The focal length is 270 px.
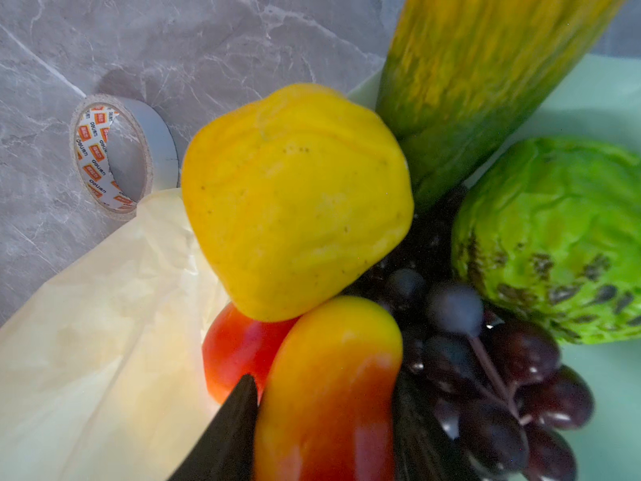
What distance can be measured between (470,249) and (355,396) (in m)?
0.058

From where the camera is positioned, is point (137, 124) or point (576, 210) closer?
point (576, 210)

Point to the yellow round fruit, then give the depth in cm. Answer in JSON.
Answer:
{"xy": [295, 199], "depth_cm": 7.0}

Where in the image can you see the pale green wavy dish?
(640, 396)

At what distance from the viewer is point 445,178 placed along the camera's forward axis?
0.297 feet

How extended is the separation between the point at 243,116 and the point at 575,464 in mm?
145

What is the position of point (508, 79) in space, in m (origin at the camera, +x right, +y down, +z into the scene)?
(0.044, -0.035, 0.061)

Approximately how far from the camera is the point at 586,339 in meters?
0.088

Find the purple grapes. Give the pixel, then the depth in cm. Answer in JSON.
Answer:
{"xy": [507, 375], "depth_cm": 8.3}

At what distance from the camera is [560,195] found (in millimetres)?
76

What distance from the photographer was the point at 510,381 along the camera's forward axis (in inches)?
3.24

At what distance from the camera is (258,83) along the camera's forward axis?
18.8cm

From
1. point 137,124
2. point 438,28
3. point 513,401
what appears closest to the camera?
point 438,28

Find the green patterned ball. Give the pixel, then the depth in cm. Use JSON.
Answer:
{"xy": [570, 237], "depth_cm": 7.3}

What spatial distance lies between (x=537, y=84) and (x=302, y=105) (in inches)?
2.38

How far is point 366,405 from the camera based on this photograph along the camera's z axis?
0.074 m

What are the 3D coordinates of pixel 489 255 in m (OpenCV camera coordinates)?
(0.054, 0.004, 0.085)

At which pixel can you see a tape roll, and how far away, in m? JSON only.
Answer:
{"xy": [116, 158], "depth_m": 0.253}

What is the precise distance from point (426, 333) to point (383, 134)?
0.066m

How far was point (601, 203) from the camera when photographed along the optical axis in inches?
2.85

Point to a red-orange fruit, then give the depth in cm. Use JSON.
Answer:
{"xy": [329, 346], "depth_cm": 7.7}

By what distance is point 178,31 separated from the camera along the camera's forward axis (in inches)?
7.83
